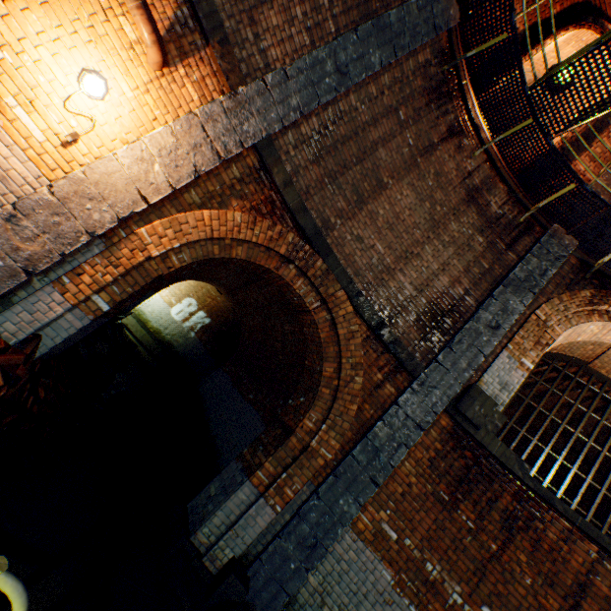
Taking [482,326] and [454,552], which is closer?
[454,552]

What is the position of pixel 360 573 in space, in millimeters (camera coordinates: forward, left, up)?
(4701, -828, -3996)

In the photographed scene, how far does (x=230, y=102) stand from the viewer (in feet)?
14.0

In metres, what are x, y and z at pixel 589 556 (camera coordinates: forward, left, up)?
(4.59, -4.19, -3.69)

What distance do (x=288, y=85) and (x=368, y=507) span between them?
260 inches

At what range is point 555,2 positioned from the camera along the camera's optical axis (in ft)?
23.0

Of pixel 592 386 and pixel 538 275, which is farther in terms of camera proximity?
pixel 592 386

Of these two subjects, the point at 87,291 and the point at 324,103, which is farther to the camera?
the point at 324,103

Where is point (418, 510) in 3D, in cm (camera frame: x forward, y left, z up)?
(505, -183, -329)

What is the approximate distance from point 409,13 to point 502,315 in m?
5.75

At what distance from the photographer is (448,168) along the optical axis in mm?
6786

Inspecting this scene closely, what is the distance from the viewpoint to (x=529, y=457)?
1304cm

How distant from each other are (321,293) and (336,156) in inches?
96.2

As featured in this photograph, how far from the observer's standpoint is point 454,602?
178 inches

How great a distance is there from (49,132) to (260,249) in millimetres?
2821

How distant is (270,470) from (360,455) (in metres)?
1.47

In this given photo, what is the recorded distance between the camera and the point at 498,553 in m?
4.75

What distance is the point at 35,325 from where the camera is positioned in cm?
379

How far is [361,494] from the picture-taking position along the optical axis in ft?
16.1

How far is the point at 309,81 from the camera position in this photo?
479 centimetres

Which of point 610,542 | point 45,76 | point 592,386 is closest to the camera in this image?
point 45,76

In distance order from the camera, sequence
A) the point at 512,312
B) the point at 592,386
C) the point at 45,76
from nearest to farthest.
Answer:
the point at 45,76
the point at 512,312
the point at 592,386

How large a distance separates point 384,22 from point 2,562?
739cm
